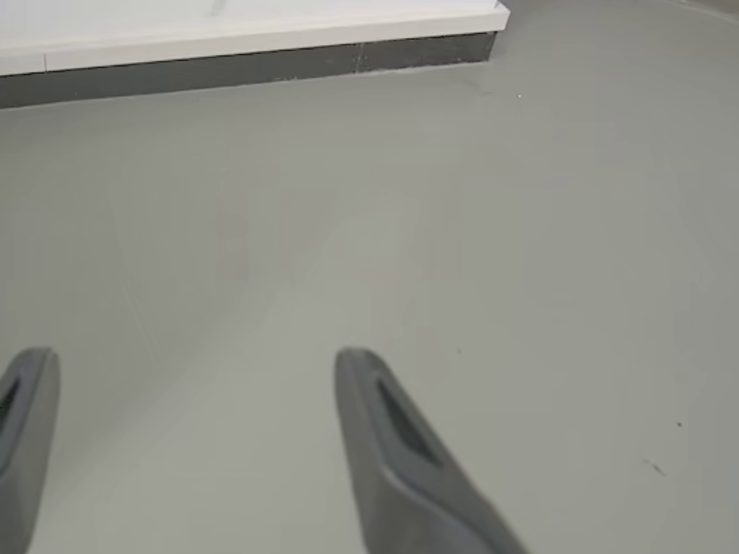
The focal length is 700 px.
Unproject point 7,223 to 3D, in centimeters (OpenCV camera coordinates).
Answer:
(-37.4, -6.1, 67.3)

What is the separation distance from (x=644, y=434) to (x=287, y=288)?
32.5 cm

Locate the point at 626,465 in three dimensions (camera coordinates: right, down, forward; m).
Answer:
(0.199, 0.151, 0.612)

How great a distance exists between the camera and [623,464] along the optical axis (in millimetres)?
612

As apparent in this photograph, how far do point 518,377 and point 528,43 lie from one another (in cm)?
59.7

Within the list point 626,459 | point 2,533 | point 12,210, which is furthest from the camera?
point 12,210

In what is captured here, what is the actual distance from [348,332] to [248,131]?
0.320 meters

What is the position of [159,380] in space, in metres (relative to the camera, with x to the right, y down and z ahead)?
(-0.178, 0.088, 0.579)

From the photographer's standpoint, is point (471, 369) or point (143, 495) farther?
point (471, 369)

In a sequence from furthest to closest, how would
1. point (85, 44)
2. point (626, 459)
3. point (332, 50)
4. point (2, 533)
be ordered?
point (332, 50) → point (85, 44) → point (626, 459) → point (2, 533)

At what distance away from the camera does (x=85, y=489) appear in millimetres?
495

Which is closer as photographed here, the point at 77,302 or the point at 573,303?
the point at 77,302

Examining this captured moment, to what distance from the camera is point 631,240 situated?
2.663 ft

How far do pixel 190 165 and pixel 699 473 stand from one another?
56.5cm

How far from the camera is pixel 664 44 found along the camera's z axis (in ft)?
3.681

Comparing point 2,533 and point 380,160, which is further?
point 380,160

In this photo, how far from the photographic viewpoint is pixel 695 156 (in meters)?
0.938

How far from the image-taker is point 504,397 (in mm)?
638

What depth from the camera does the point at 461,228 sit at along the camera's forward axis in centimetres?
78.2

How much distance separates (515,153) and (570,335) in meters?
0.270

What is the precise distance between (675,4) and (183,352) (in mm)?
986

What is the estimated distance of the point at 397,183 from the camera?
817mm

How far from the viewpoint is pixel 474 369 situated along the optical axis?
652mm
